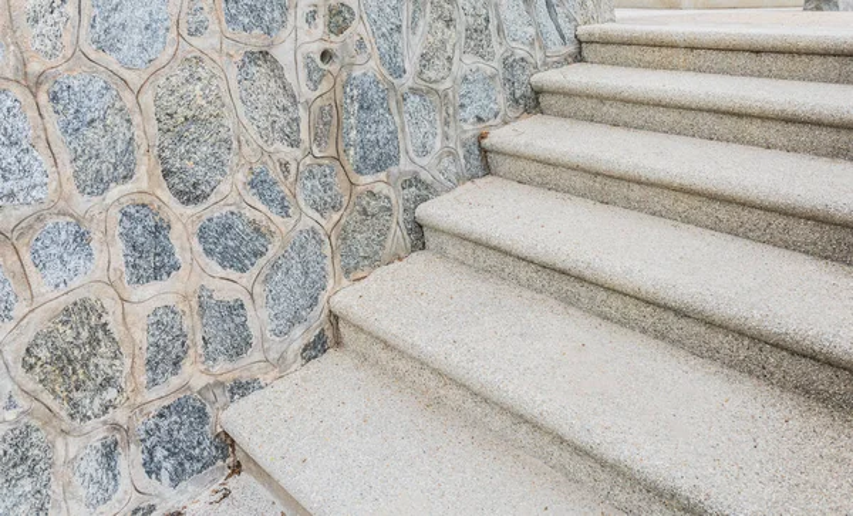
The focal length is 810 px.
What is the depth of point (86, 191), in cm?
162.7
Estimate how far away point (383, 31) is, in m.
2.018
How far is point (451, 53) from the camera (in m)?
2.184
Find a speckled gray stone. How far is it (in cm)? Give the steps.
Location: (192, 131)
Opposite edges: (191, 56), (195, 203)
Apparent span = √((195 − 191)² + (203 − 56)²) = 147 px
True span ≈ 32.0 cm
Depth = focal length × true span / apparent span = 810 × 32.0 / 147 = 176.3 cm
